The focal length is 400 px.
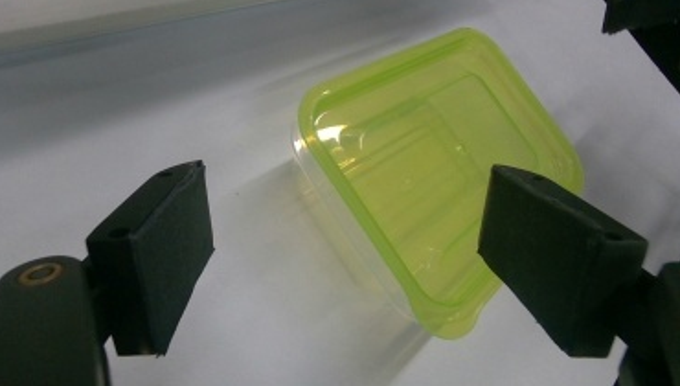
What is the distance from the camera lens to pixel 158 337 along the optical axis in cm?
7.6

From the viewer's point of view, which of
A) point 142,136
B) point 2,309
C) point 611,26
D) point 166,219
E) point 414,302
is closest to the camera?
point 2,309

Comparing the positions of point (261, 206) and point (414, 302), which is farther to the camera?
point (261, 206)

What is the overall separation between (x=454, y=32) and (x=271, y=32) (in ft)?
0.337

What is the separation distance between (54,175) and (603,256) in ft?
0.583

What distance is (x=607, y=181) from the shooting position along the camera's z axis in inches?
13.09

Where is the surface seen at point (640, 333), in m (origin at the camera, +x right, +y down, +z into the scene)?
(0.049, 0.023, 0.067)

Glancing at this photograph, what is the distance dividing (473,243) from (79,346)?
0.218 meters

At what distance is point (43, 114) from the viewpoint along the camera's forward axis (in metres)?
0.157

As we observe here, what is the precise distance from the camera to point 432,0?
0.316 metres

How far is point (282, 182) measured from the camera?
196 mm

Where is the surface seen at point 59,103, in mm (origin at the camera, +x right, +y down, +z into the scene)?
(-118, -38, 161)

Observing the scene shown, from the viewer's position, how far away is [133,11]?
0.180m

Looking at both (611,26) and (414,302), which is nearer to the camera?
(414,302)

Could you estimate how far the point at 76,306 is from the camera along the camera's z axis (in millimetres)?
59

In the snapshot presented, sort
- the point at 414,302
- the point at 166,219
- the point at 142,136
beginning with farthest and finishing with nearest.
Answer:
the point at 142,136
the point at 414,302
the point at 166,219

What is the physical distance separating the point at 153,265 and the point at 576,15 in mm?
494

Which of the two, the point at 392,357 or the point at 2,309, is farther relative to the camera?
the point at 392,357

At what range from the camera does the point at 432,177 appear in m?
0.242

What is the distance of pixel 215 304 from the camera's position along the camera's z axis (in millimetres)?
161

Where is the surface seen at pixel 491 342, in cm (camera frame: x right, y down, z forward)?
(8.2, 8.1, 21.8)

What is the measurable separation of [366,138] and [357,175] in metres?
0.025
